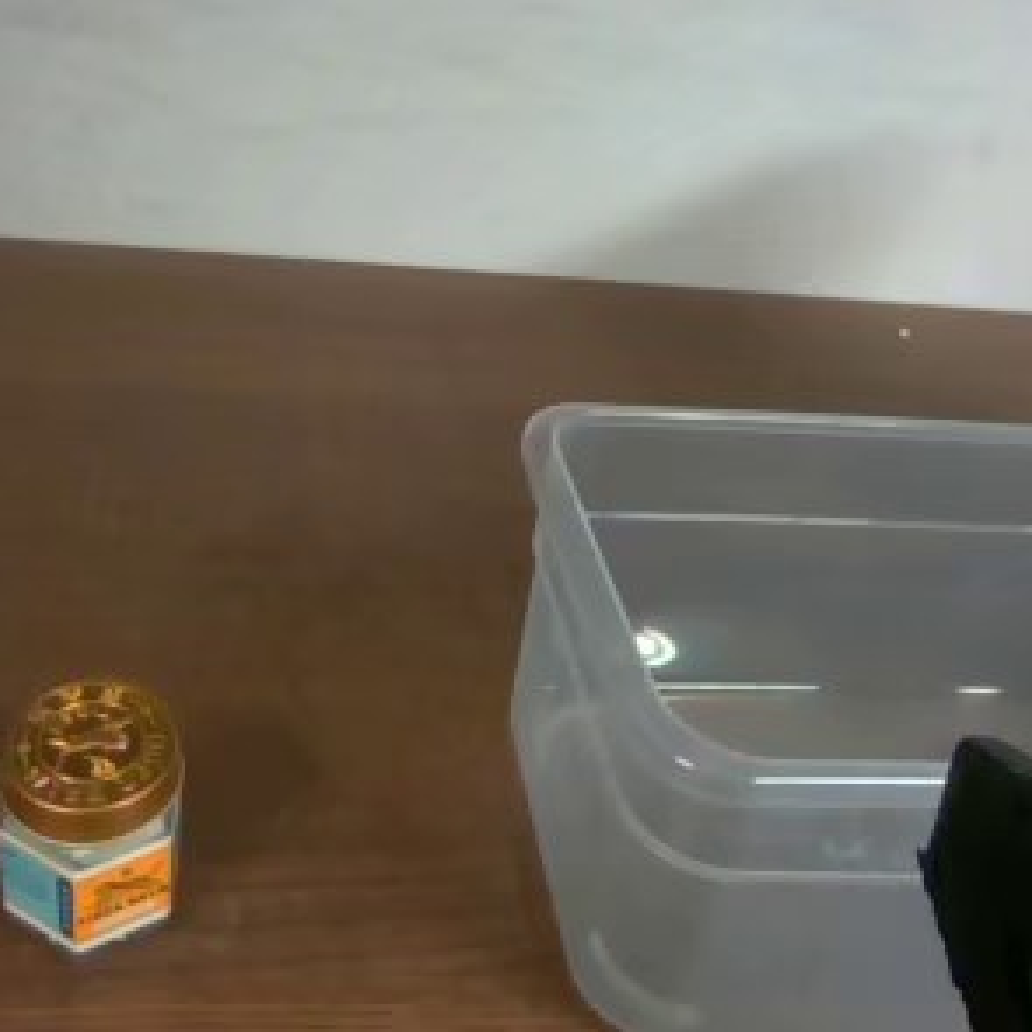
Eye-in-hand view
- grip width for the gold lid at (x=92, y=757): 3.7 centimeters
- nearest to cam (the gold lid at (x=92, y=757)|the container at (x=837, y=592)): the gold lid
